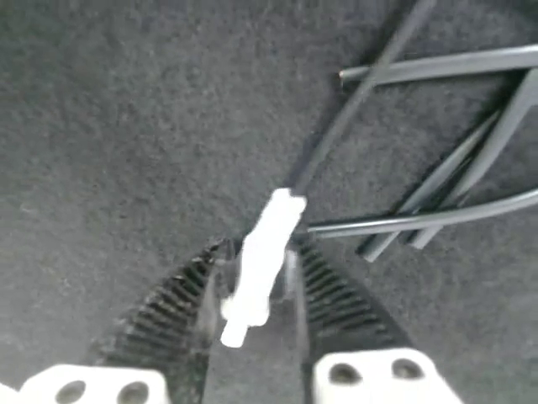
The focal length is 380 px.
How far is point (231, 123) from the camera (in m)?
0.108
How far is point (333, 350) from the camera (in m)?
0.082
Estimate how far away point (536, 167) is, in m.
0.106
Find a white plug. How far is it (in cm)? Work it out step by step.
Pixel: (245, 309)
Edge pixels: (240, 261), (276, 274)
Apparent size = √((276 - 240)² + (274 - 261)²) = 38 px
Actual size ≈ 1.2 cm
Distance = focal length · actual size / apparent size = 380 · 1.2 / 38 = 12.0 cm
